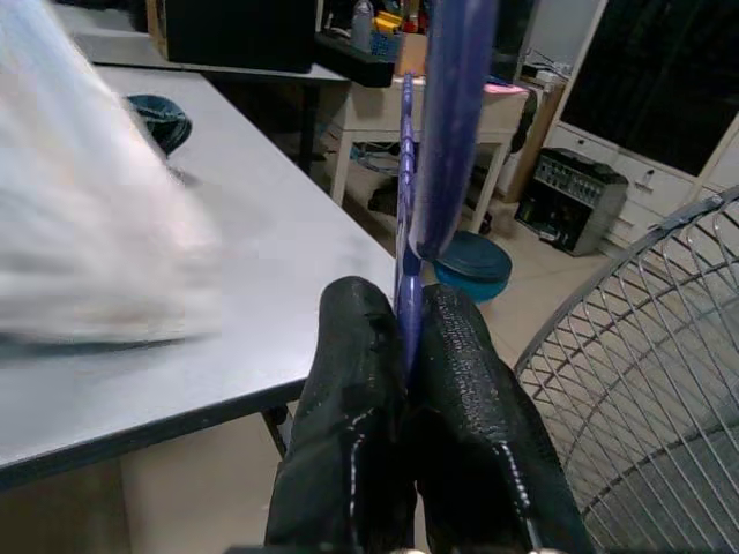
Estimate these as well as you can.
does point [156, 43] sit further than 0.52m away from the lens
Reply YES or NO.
YES
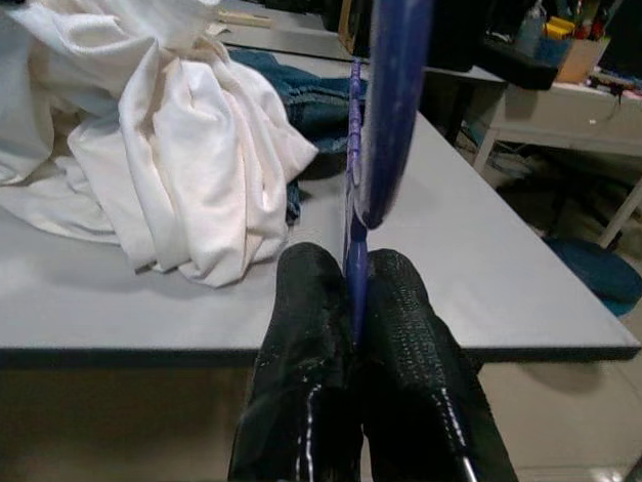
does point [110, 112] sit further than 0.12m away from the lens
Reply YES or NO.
YES
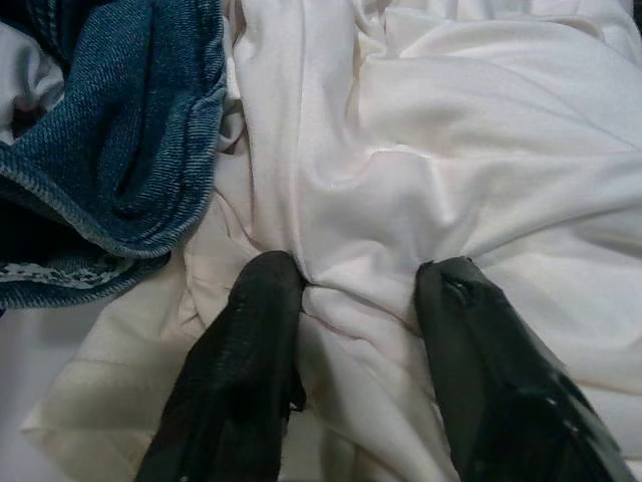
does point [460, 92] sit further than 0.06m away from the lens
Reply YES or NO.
YES
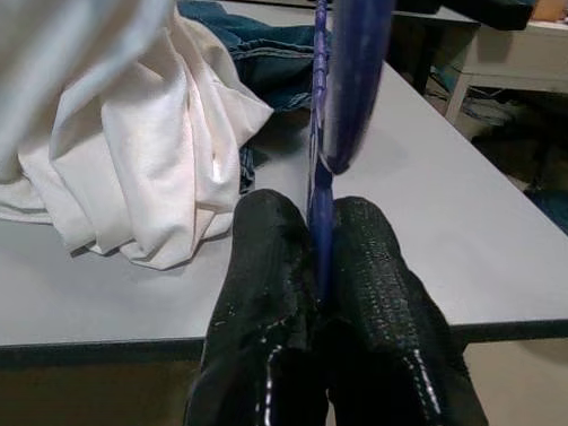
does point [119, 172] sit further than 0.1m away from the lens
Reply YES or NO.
YES
